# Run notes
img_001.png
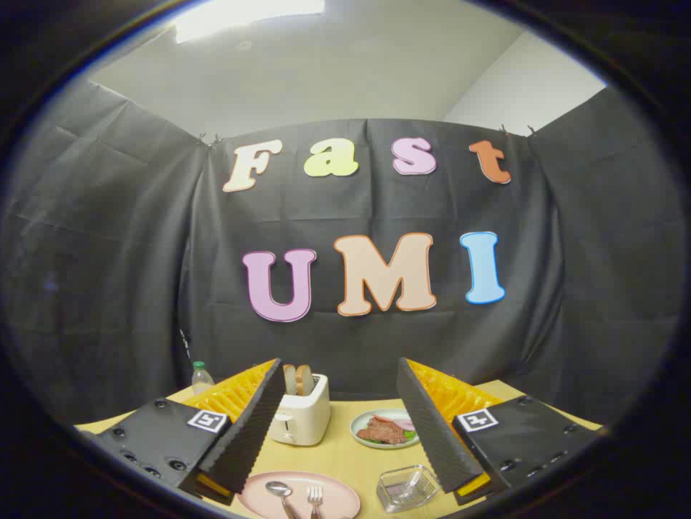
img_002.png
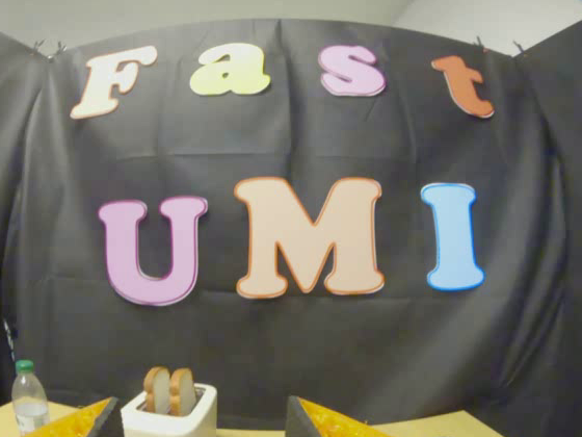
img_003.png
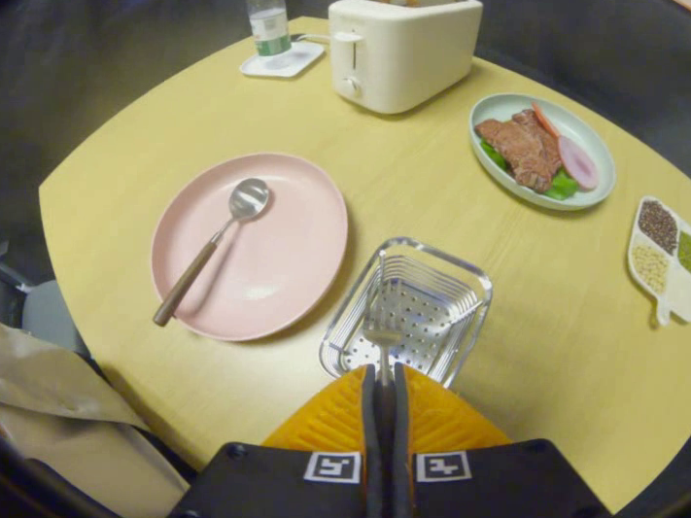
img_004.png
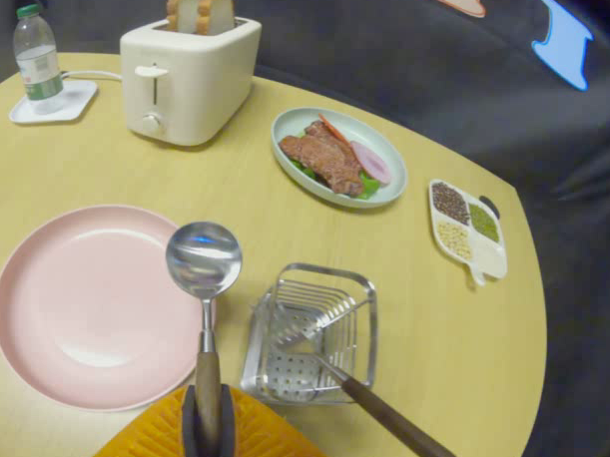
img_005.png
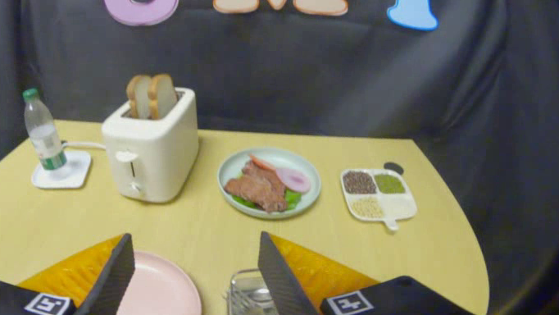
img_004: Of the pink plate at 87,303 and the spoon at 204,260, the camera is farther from the pink plate.
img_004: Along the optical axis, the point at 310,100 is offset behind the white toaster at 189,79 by 26.9cm.
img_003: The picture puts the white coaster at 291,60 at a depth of 45.2cm.
